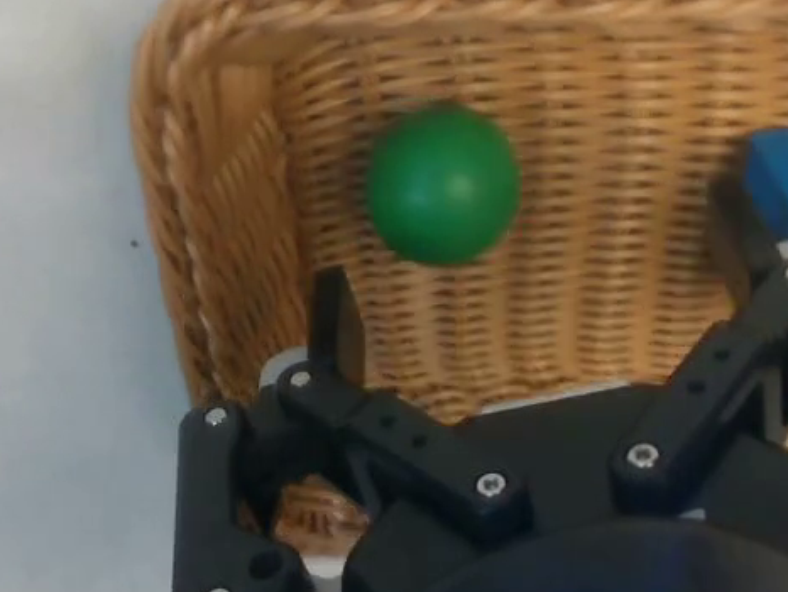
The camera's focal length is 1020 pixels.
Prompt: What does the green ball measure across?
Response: 41 mm

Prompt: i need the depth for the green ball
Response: 266 mm

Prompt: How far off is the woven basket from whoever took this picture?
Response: 294 mm

